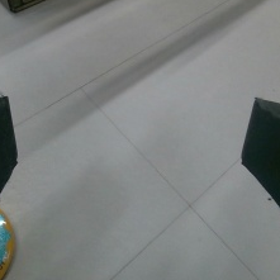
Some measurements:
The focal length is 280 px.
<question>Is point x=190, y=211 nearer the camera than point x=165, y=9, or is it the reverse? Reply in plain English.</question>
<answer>The closer one is point x=190, y=211.</answer>
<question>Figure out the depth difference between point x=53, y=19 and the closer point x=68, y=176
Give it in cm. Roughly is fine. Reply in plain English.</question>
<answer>It's 5 cm farther away.</answer>
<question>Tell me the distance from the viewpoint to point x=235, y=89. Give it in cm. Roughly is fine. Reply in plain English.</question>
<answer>Looks like 19 cm.</answer>
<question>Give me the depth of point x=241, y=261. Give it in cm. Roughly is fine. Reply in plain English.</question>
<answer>Roughly 13 cm from the viewpoint.</answer>
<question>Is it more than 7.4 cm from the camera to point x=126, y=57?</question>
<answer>yes</answer>
